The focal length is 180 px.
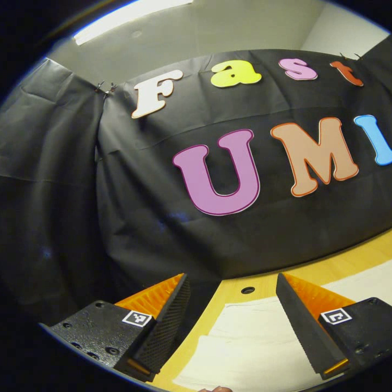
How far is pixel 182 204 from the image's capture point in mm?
714

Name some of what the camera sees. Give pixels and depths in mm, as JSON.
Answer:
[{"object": "wooden table", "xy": [375, 247], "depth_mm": 387}, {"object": "black cloth wall", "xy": [266, 234], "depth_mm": 629}]

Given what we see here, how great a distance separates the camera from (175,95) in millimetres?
703

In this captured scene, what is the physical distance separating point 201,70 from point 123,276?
1.223 m

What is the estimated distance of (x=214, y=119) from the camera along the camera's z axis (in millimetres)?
648

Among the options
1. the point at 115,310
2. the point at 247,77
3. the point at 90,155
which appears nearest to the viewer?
the point at 115,310

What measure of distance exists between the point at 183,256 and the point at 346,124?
3.220ft

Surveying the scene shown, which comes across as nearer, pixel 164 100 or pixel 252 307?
pixel 252 307

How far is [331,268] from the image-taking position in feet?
1.498

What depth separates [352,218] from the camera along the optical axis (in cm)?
49.5

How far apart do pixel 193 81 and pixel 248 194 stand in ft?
2.190

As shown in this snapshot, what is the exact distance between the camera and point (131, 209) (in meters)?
0.760

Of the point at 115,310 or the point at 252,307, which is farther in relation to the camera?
the point at 252,307

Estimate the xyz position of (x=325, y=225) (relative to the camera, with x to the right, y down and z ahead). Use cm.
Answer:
(51.1, 13.6, 54.7)

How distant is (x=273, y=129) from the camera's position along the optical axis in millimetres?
575

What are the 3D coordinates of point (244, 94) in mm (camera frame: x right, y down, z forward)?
(179, -489, 602)

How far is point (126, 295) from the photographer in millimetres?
734

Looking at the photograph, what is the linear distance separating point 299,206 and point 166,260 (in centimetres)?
62.5
